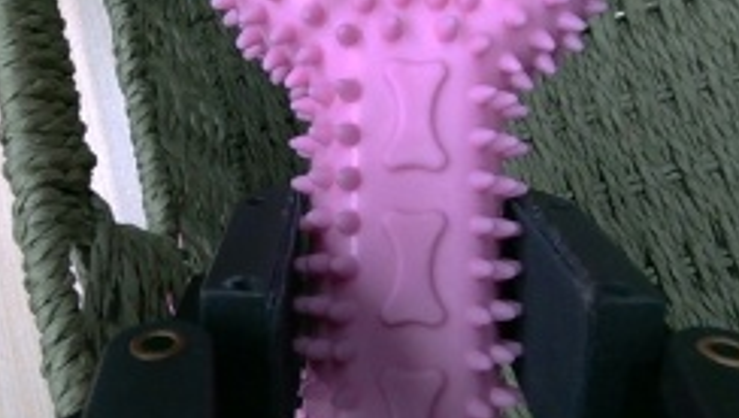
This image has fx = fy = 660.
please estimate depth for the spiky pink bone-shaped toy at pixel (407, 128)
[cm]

Its depth is about 7.7 centimetres.

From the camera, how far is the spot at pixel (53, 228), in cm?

9.5 centimetres, roughly.

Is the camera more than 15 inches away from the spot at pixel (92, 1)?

No.

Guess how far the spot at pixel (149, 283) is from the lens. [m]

The depth is 0.107 metres.

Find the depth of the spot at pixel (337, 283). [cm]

Maybe 7.7 centimetres.

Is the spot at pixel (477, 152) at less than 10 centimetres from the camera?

Yes.

